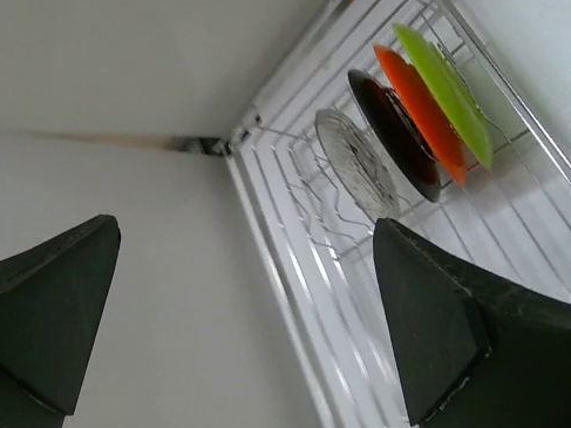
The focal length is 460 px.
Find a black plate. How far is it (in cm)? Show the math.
Pixel: (394, 129)
Edge pixels: (358, 71), (438, 198)
Size in pixels = √((438 − 358)² + (198 − 71)²) = 150 px
Real size ≈ 13.6 cm
Distance = focal length × real size / size in pixels = 460 × 13.6 / 150 = 41.7 cm
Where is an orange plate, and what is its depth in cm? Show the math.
Pixel: (417, 101)
Edge pixels: (382, 46), (464, 174)
Size in pixels = √((464 − 382)² + (174 − 46)²) = 152 px
Real size ≈ 12.8 cm
Distance = focal length × real size / size in pixels = 460 × 12.8 / 152 = 38.7 cm
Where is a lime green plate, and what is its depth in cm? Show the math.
Pixel: (436, 72)
Edge pixels: (406, 25), (492, 157)
Size in pixels = √((492 − 406)² + (157 − 25)²) = 158 px
Real size ≈ 12.8 cm
Distance = focal length × real size / size in pixels = 460 × 12.8 / 158 = 37.3 cm
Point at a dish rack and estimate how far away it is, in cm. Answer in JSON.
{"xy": [528, 218], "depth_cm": 41.9}
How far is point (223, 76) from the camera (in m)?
0.69
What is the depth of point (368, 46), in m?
0.57
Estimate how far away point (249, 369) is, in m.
0.66
